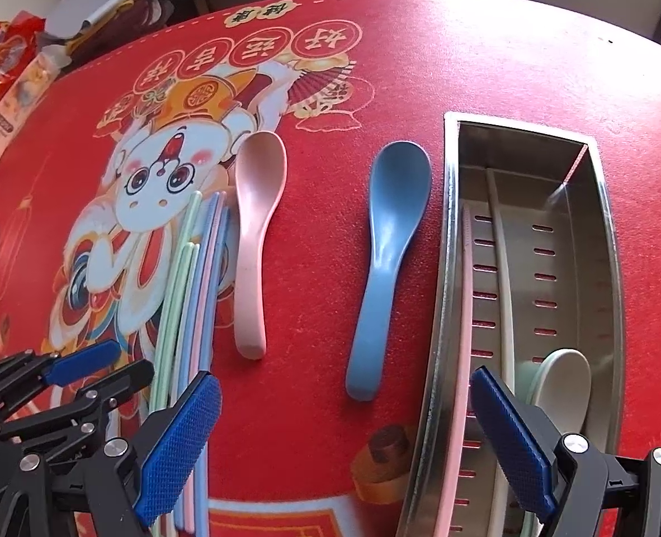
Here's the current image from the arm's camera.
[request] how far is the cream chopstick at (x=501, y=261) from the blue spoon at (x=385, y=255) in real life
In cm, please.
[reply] about 6.6 centimeters
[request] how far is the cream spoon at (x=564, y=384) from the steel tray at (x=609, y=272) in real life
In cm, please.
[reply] about 5.9 centimeters
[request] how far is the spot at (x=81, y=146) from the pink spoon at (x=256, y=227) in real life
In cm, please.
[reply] about 32.1 centimeters
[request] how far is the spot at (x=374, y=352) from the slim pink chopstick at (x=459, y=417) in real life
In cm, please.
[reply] about 5.4 centimeters
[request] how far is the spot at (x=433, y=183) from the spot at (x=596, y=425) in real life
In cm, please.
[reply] about 16.8 centimeters
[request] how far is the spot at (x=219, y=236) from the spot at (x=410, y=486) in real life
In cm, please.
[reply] about 18.3 centimeters
